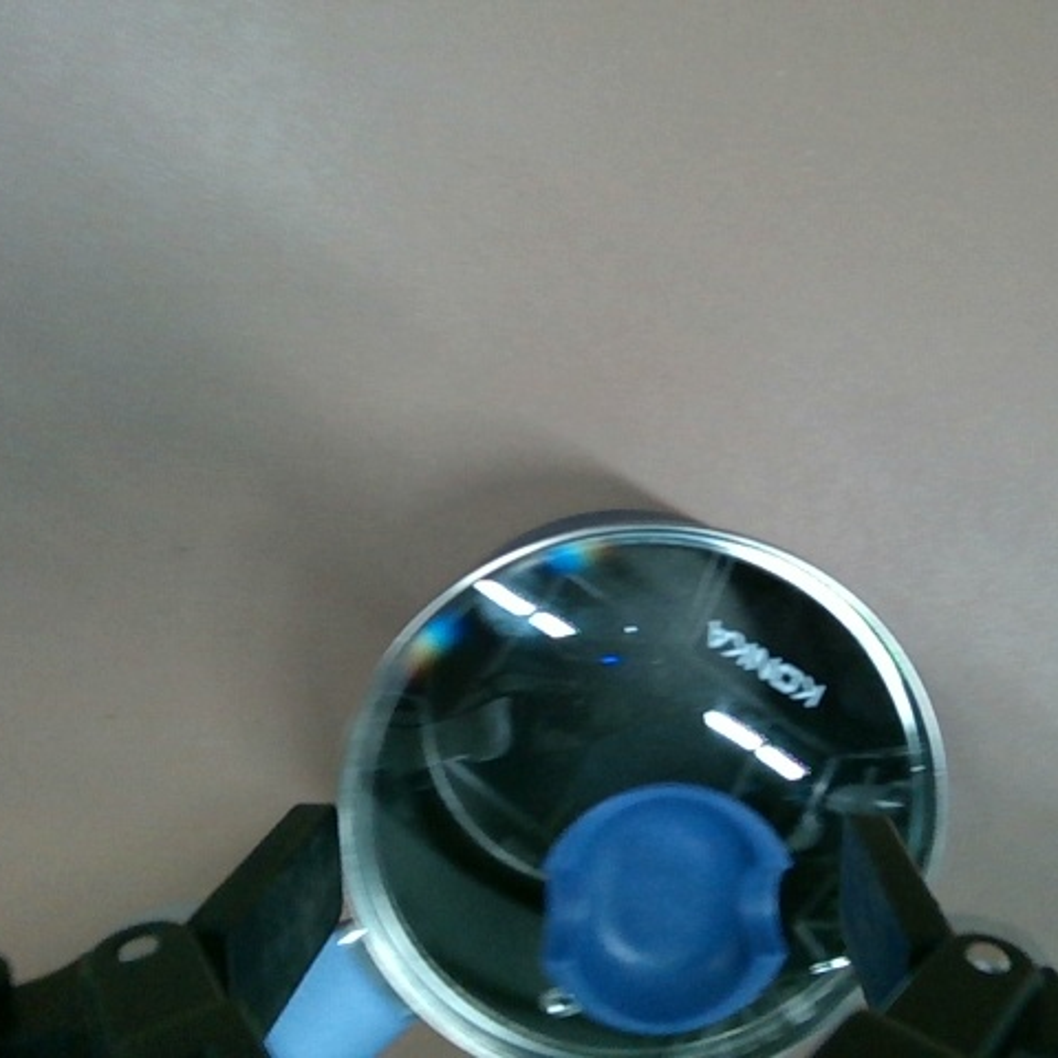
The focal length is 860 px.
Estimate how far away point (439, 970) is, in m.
0.24
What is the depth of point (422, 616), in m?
0.22
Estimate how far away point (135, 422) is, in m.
0.29
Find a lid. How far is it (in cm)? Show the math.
Pixel: (622, 655)
Opposite edges: (342, 785), (942, 785)
Size in the image = 942 − 342 = 600 px
Physical size ≈ 16.6 cm
Distance from the camera = focal length × physical size / size in the image = 860 × 16.6 / 600 = 23.8 cm
